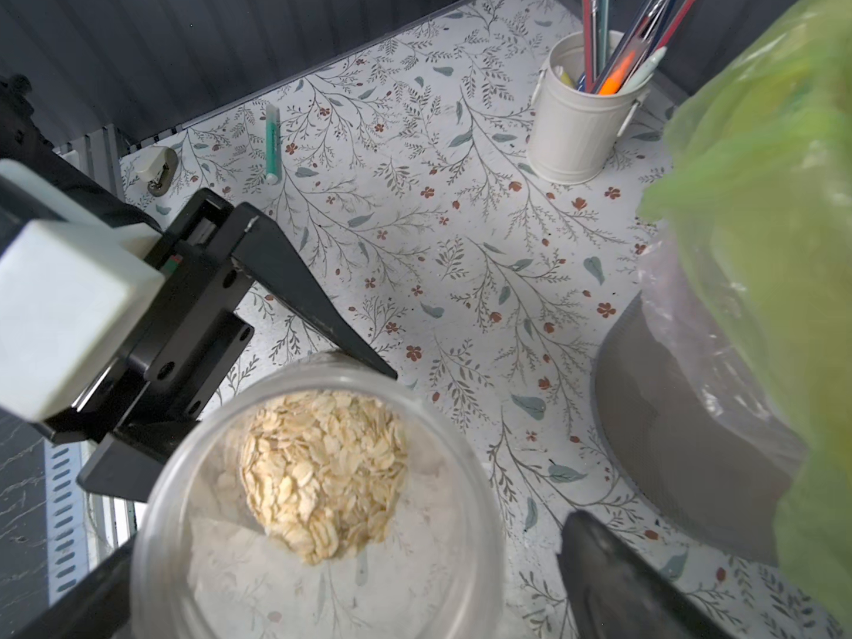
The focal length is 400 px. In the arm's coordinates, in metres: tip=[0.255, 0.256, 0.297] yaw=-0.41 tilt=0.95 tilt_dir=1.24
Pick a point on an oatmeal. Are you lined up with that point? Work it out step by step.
Oatmeal: pixel (325, 469)
Spot straight below the gripper: (391, 533)
Offset right in the picture ≈ -0.020 m
Offset up in the picture ≈ 0.016 m
Picture right, in the arm's axes = (cos(yaw), sin(yaw)) = (cos(-0.41), sin(-0.41)) = (0.917, -0.399)
Picture up, in the arm's axes = (-sin(yaw), cos(yaw)) = (0.399, 0.917)
Move = offset right × picture right + offset up × picture up = -0.020 × (0.917, -0.399) + 0.016 × (0.399, 0.917) = (-0.012, 0.023) m
Target = tip + move = (0.255, 0.256) + (-0.012, 0.023) = (0.243, 0.279) m
Length of the move = √((-0.012)² + 0.023²) = 0.026 m
Lined up (within 0.02 m)? 0.026 ≥ 0.02, so no
